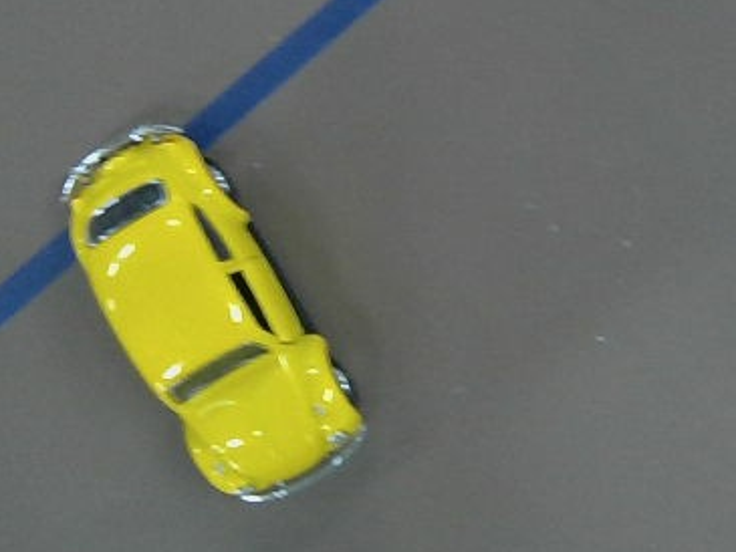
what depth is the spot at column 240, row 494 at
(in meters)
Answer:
0.258 meters
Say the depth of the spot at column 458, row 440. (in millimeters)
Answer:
265 millimeters
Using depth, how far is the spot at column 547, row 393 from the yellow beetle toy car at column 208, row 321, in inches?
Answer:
3.7 inches
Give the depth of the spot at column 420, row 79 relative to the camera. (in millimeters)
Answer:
259 millimeters
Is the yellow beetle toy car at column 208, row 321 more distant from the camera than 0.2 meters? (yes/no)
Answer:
yes
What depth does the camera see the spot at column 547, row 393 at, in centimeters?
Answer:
26.1 centimeters
